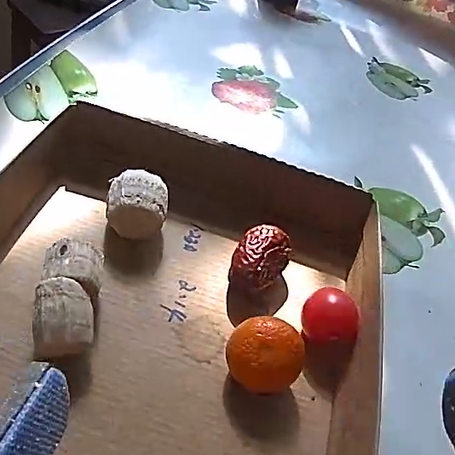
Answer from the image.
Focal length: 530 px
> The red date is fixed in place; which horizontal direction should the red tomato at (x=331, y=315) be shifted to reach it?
Left.
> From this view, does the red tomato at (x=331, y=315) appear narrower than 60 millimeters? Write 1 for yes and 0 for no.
1
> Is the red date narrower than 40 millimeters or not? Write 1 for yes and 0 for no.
1
